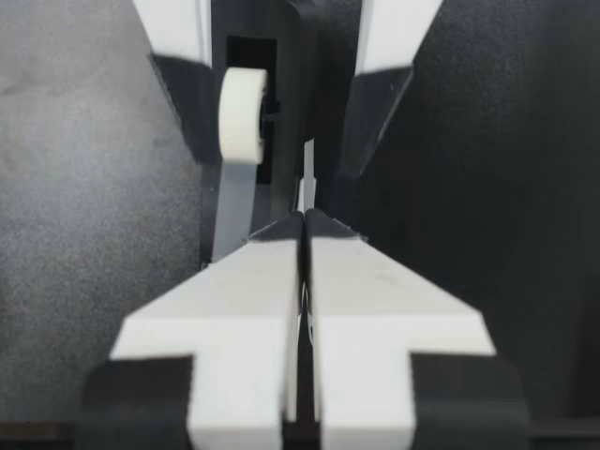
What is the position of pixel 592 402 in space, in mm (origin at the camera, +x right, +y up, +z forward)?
(181, -104, 366)

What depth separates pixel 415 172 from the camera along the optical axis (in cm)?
36.7

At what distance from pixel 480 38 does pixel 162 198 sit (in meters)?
0.219

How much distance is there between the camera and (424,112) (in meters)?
0.364

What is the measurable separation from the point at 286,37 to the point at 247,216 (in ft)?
0.332

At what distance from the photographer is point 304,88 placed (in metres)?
0.349

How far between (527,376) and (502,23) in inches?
8.49

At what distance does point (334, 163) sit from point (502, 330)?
14.7cm

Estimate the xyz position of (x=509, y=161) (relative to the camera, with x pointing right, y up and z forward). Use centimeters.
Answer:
(12.9, 4.4, 36.2)

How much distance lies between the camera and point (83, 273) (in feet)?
1.266

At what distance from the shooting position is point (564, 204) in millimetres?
361

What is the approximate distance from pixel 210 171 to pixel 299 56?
0.081m

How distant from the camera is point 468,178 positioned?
0.365 m

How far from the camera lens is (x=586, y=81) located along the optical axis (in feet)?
1.168

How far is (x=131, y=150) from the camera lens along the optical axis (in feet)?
1.244

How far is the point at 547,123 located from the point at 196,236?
22.6 cm

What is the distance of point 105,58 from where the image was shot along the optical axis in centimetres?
37.7

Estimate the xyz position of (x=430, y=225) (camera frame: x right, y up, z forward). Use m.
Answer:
(0.082, 0.005, 0.368)
